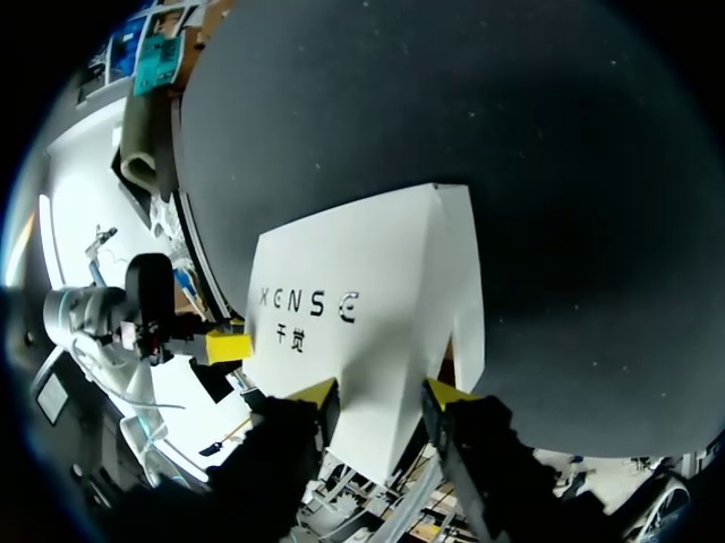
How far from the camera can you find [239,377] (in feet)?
8.103

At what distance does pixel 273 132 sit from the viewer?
0.192m

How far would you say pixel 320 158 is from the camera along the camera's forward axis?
17.6 cm

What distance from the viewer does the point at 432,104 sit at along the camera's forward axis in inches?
4.22

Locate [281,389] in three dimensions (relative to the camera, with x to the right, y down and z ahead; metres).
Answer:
(-0.073, 0.077, 0.159)

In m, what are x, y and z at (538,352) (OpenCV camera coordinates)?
(0.117, 0.046, 0.139)

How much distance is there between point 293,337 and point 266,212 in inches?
7.35

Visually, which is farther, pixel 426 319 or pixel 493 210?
pixel 493 210

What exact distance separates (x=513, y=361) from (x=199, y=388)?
3.453 metres

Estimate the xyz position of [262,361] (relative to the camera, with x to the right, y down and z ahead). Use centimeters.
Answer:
(-10.0, 6.3, 18.2)

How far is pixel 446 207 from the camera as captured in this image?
0.108 m

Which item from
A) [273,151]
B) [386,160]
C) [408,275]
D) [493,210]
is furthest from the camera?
[273,151]

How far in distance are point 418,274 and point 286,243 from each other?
0.129 metres

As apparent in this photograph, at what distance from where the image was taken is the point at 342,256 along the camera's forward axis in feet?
0.433

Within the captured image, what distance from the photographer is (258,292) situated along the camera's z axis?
0.662 feet

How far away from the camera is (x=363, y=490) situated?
115.53 inches

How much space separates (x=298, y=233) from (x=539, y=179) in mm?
166

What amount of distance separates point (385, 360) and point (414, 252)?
0.162 feet

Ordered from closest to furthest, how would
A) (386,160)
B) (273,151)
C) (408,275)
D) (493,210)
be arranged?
(408,275), (493,210), (386,160), (273,151)

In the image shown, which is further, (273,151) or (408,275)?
(273,151)

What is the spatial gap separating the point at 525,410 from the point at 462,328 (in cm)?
13.1

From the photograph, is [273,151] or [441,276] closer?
[441,276]

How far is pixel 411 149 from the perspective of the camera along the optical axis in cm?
13.1
